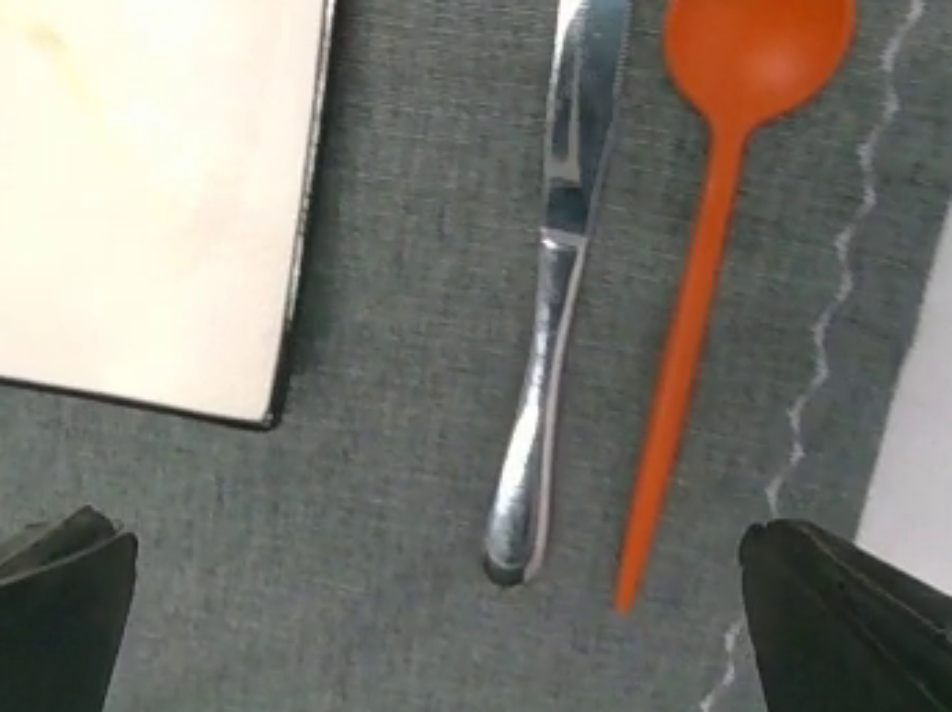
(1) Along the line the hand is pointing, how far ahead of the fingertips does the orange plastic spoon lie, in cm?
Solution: 13.8 centimeters
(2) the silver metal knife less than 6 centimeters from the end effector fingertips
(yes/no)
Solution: No
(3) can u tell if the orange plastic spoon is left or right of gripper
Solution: Right
